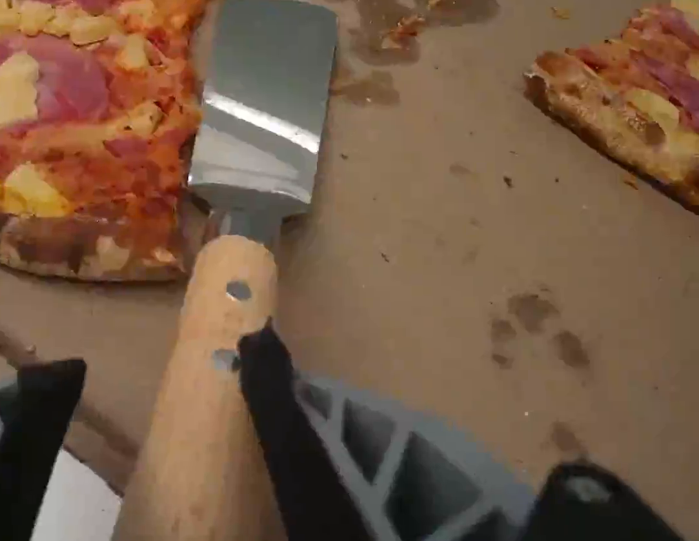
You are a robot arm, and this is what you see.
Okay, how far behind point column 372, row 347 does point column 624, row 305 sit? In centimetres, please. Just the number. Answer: 3.1
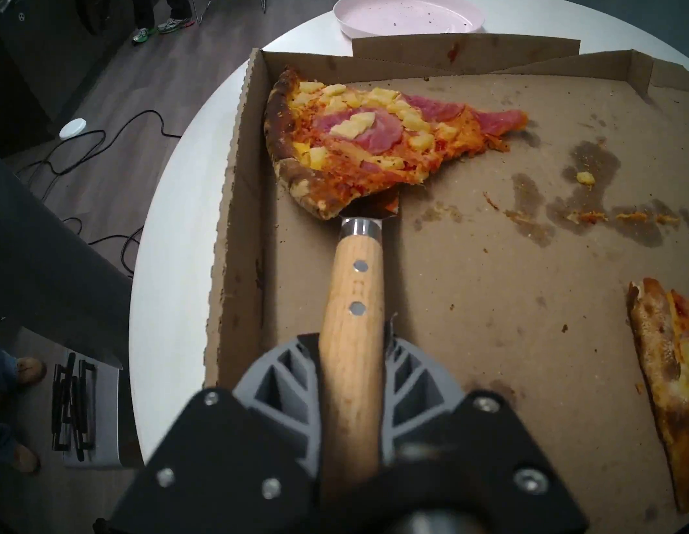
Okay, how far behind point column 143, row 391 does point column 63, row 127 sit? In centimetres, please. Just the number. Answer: 145.0
